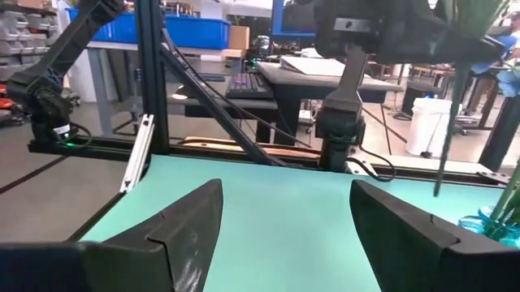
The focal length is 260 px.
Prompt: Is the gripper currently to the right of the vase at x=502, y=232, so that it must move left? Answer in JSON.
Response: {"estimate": false}

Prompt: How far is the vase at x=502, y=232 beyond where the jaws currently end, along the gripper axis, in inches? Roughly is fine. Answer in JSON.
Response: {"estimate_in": 3}

